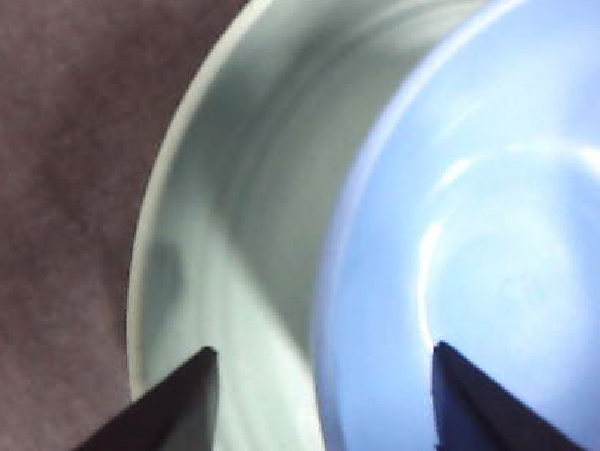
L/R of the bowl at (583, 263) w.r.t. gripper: right
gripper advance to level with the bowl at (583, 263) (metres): 0.054
